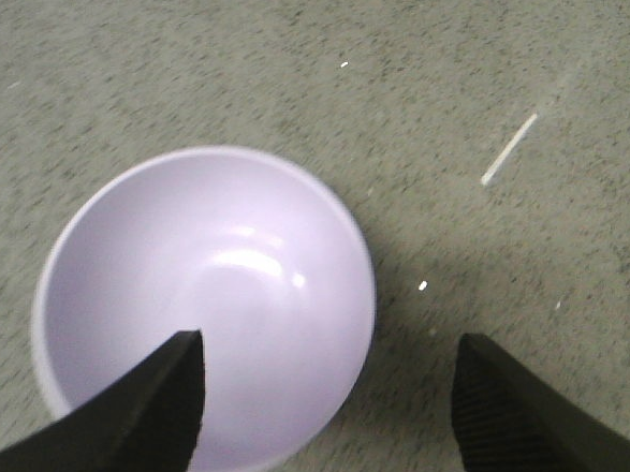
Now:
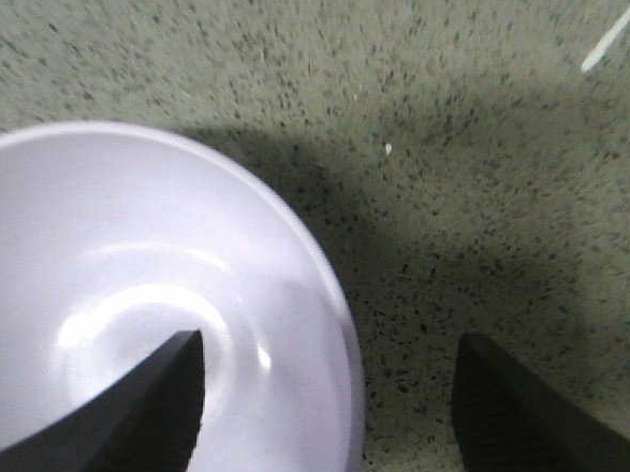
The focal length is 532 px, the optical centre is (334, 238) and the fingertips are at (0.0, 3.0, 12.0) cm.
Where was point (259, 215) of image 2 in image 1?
[311, 205]
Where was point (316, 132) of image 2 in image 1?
[327, 178]
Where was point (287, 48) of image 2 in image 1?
[309, 129]
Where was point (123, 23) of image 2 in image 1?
[208, 107]
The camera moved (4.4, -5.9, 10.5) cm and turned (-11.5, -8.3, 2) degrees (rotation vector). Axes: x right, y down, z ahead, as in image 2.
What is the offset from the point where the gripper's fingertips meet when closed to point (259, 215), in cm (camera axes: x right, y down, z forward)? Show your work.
Same point in image 1: (311, 205)
Lens distortion: small
With the camera's turn undone = (311, 205) rotated by (11.5, 8.3, -2) degrees = (386, 94)
Disparity in x = 386 - 259 = 127 px
Pixels from centre = 386 - 334 = 52 px
Depth = (focal length × move right - pixels from centre × move ahead) / disparity = (532 × 4.4 - 52 × 10.5) / 127 = (2340.8 - 546) / 127 = 1794.8 / 127 = 14.1 cm
Right of the camera = (x - centre x) × depth / focal length = (259 - 334) × 14.1 / 532 = -2.0 cm
Down from the camera = (y - centre y) × depth / focal length = (215 - 238) × 14.1 / 532 = -0.6 cm
Offset = (right, down, depth) - fingertips = (-2.0, -0.6, 14.1) - (0.0, 3.0, 12.0) = (-2.0, -3.6, 2.1) cm
Between the fingers? no
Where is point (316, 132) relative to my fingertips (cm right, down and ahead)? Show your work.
Same point in image 1: (327, 178)
Lens distortion: small
With the camera's turn undone = (327, 178) rotated by (11.5, 8.3, -2) degrees = (402, 64)
Disparity in x = 402 - 316 = 86 px
Pixels from centre = 402 - 334 = 68 px
Depth = (focal length × move right - pixels from centre × move ahead) / disparity = (532 × 4.4 - 68 × 10.5) / 86 = (2340.8 - 714) / 86 = 1626.8 / 86 = 18.9 cm
Right of the camera = (x - centre x) × depth / focal length = (316 - 334) × 18.9 / 532 = -0.6 cm
Down from the camera = (y - centre y) × depth / focal length = (132 - 238) × 18.9 / 532 = -3.8 cm
Offset = (right, down, depth) - fingertips = (-0.6, -3.8, 18.9) - (0.0, 3.0, 12.0) = (-0.6, -6.8, 6.9) cm
Between the fingers? no
